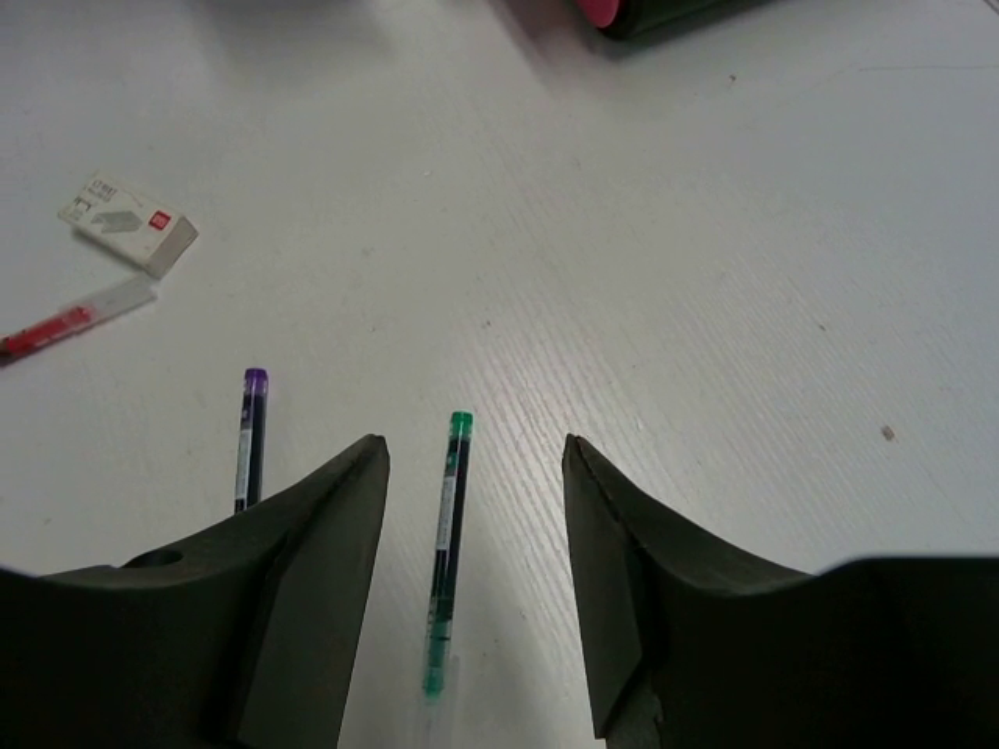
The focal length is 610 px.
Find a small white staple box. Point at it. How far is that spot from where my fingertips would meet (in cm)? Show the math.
Where the fingertips would meet: pixel (473, 452), depth ~ 14.9 cm
Small white staple box: pixel (136, 227), depth ~ 28.6 cm
Forward = object depth - fingertip depth = 28.6 - 14.9 = 13.7 cm
Right of the fingertips ~ -16.5 cm
Down from the fingertips ~ -9.1 cm
Straight-line distance = sqrt(forward**2 + right**2 + down**2) = sqrt(13.7**2 + (-16.5)**2 + (-9.1)**2) = 23.3 cm
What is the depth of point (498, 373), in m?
0.279
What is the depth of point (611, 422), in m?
0.272
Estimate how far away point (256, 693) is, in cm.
7.2
